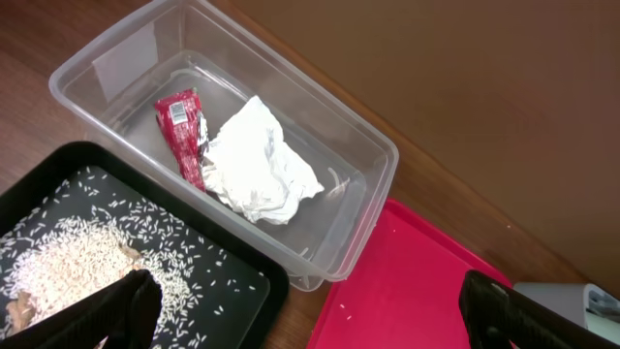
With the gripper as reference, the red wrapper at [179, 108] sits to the left.
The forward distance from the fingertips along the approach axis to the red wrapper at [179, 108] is 0.301 m.
